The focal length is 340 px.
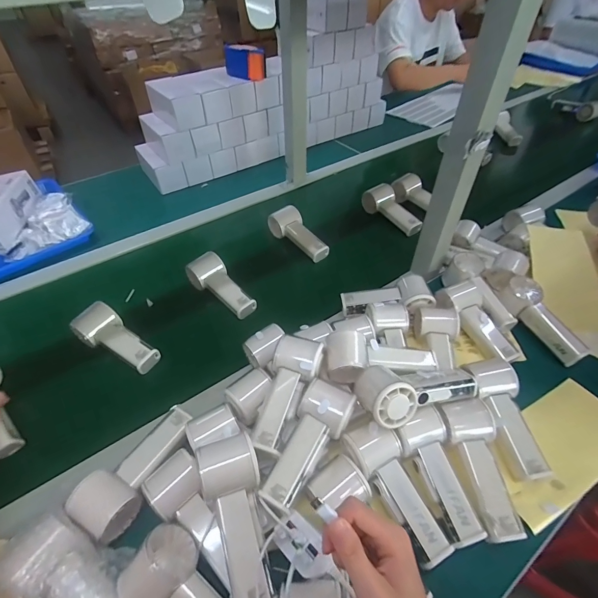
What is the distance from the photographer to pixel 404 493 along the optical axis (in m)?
0.391

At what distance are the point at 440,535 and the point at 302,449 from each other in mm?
171

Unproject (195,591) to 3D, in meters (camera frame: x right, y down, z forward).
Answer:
(-0.096, 0.273, 0.320)

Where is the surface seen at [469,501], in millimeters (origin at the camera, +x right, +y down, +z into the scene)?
(194, 230, 390)

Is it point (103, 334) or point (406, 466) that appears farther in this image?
point (103, 334)

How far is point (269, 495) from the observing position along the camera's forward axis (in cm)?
35.8

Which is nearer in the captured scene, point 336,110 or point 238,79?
point 238,79

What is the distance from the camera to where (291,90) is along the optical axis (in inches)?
29.52

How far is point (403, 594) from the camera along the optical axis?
0.800 ft

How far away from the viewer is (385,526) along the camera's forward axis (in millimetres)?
262

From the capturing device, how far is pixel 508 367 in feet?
1.523

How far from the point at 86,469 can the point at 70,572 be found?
10.9 centimetres

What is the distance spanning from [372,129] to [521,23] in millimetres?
900

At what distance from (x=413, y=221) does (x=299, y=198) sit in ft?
1.149

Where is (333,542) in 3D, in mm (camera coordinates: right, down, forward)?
(25, 180, 254)

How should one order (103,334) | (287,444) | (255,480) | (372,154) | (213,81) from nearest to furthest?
(255,480) < (287,444) < (103,334) < (213,81) < (372,154)

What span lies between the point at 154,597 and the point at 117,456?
15.8 cm

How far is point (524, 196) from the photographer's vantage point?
1.082 metres

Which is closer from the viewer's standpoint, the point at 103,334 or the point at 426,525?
the point at 426,525

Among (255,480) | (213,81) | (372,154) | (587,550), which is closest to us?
(255,480)

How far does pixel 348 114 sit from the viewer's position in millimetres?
1090

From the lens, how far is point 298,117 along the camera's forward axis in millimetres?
791

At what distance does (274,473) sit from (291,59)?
0.762 m
